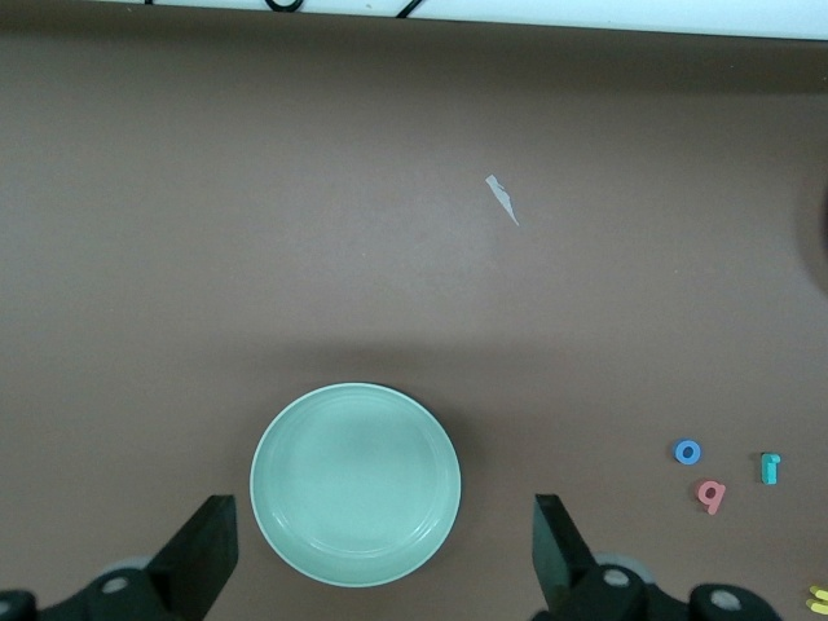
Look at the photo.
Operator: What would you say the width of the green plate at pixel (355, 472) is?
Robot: The green plate at pixel (355, 472): about 19.7 cm.
